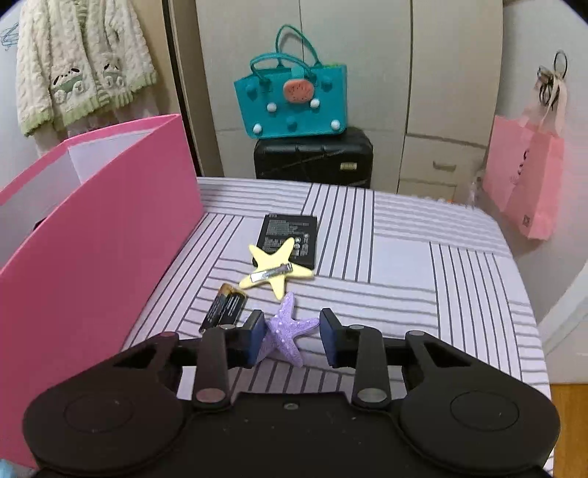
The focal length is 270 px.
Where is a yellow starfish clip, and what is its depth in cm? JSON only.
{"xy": [266, 261], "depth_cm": 20.7}
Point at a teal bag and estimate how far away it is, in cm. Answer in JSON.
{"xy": [298, 100], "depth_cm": 66.5}
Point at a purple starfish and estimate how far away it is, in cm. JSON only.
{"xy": [284, 329], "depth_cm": 16.3}
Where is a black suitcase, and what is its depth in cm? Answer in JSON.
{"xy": [341, 158], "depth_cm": 74.8}
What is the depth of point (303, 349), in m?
0.167
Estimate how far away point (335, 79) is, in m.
0.632
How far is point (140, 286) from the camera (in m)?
0.191
